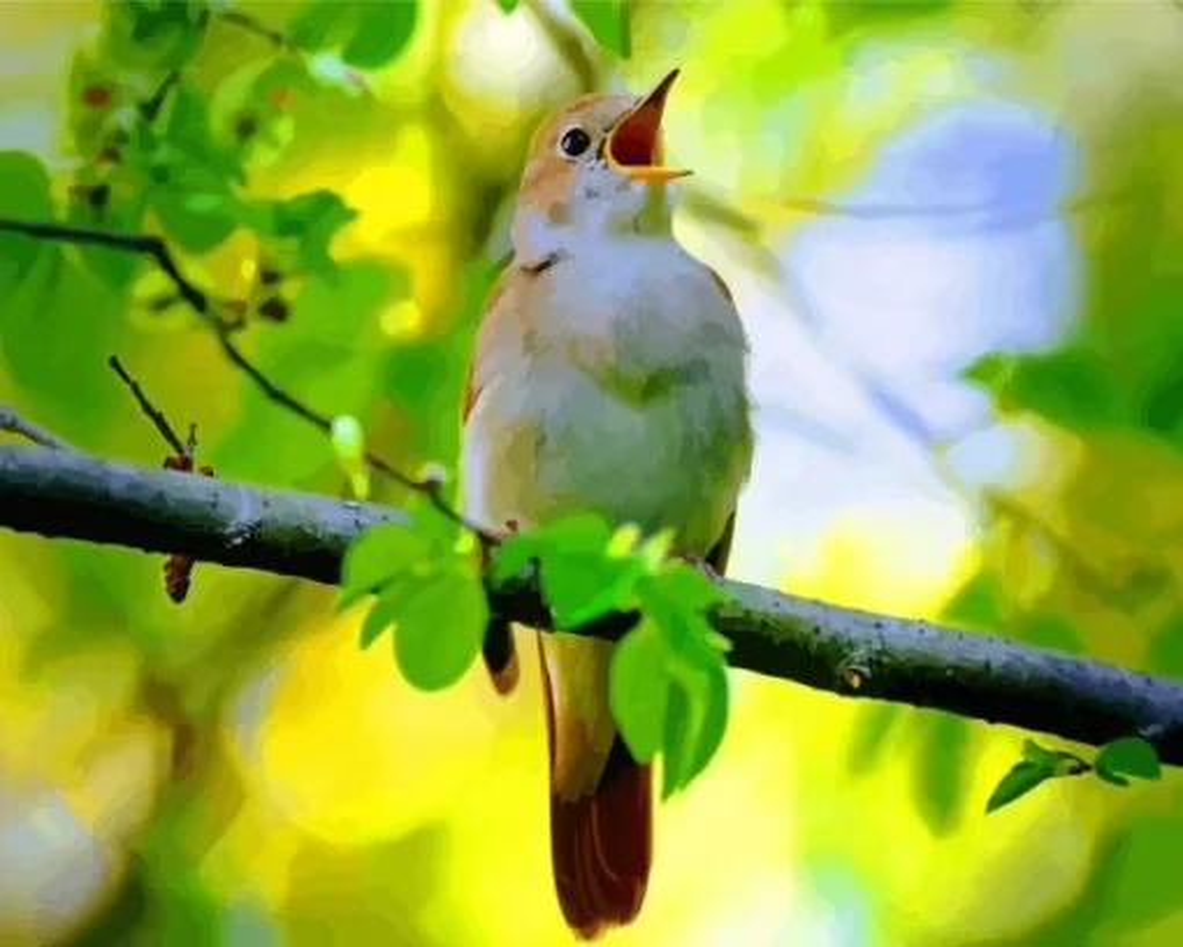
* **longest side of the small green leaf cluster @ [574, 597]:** 2.6 inches
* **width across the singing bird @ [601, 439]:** 2.2 inches
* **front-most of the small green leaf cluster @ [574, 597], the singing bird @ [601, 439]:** the small green leaf cluster
